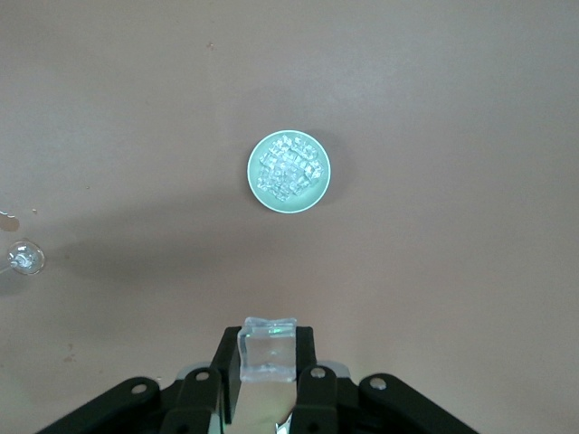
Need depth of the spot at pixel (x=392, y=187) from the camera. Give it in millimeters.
618 mm.
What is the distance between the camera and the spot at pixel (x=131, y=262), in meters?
0.665 m.
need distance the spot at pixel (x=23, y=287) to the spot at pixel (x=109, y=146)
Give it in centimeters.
34.3 cm.
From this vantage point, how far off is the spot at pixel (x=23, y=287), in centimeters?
68.4 cm.
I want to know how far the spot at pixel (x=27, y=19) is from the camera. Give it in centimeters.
56.4 cm.
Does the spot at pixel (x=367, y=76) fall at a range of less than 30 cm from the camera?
Nope.
